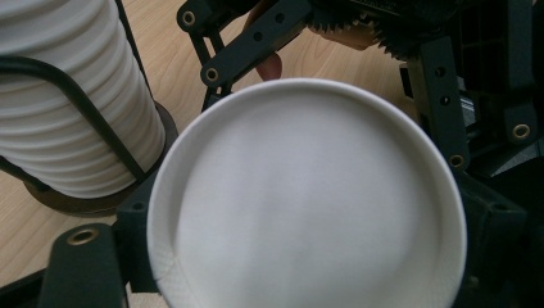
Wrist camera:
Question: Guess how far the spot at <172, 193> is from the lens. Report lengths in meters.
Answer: about 0.073 m

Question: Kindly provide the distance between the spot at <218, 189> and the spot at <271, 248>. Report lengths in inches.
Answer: about 0.8 in

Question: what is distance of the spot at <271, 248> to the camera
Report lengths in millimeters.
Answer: about 74 mm

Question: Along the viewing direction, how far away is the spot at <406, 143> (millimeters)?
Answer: about 68 mm

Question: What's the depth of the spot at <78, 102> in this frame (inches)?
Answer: about 4.6 in

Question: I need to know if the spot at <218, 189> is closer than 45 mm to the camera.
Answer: nope

